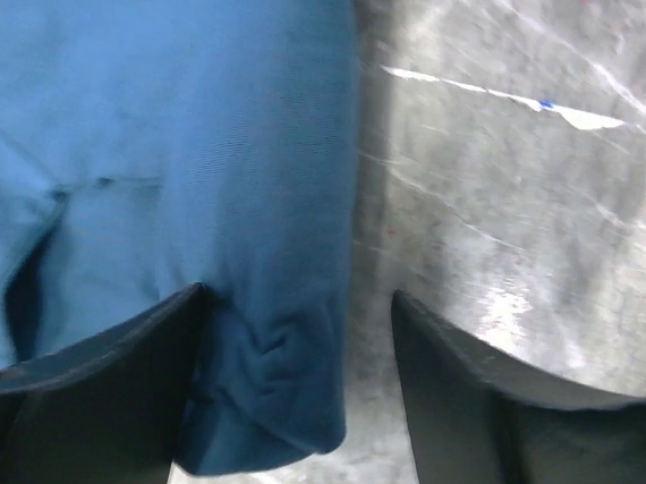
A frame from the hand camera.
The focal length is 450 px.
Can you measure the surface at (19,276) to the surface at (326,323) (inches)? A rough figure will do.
around 6 in
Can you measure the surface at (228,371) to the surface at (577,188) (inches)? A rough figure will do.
around 5 in
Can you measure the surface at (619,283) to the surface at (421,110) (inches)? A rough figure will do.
around 4 in
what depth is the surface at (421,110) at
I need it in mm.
around 170 mm
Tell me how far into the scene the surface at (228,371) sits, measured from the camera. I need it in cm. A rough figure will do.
around 13 cm
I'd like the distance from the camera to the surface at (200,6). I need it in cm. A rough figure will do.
around 18 cm
